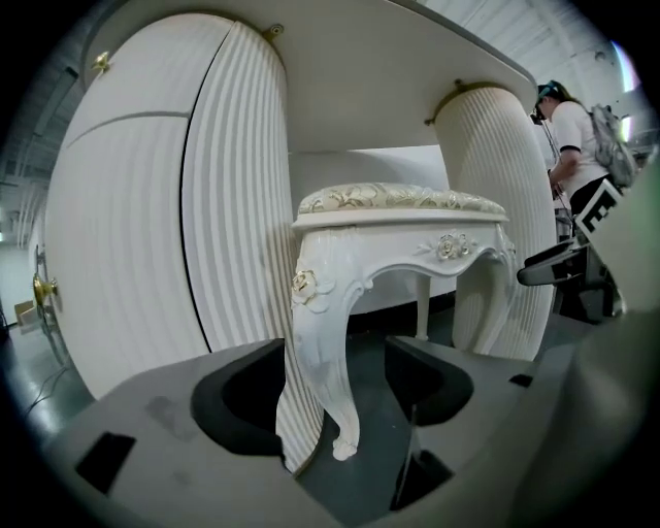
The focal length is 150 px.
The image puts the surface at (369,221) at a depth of 12.9 centimeters.
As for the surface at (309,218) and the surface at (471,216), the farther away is the surface at (471,216).
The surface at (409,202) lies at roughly 13.5 centimeters from the camera.
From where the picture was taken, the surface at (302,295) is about 12.2 centimeters away.
